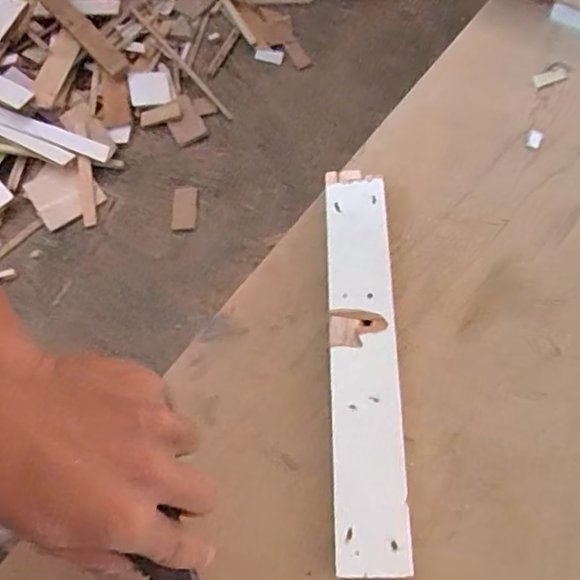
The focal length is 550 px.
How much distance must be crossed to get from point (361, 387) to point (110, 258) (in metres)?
1.073

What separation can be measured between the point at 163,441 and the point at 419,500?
0.182 meters

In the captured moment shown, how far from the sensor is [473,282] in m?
0.421

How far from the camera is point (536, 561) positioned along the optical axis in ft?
1.116

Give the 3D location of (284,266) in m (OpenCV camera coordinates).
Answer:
(-0.004, -0.019, 0.427)

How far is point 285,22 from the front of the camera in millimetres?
1590

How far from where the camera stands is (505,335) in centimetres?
39.7

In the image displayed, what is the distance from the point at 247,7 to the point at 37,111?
2.212 feet

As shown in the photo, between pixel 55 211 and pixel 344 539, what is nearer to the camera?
pixel 344 539

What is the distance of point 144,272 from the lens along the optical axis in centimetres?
129.2

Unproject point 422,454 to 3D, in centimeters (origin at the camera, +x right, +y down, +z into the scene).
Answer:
(8.8, 11.0, 36.6)

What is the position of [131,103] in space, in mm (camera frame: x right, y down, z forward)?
(-436, -513, 1500)

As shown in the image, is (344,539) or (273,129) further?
(273,129)

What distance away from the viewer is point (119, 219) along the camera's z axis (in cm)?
138.2

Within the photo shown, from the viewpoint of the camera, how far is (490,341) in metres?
0.397

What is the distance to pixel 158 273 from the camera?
4.219 feet

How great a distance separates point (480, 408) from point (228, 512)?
0.184 meters

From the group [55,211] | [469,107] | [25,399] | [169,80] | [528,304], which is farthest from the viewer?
[169,80]

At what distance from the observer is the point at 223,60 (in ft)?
5.189

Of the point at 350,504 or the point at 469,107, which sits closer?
the point at 350,504

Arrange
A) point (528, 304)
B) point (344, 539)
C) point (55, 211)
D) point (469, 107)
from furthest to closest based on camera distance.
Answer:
point (55, 211)
point (469, 107)
point (528, 304)
point (344, 539)

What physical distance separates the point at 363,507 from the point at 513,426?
117 millimetres

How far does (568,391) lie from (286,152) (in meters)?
1.139
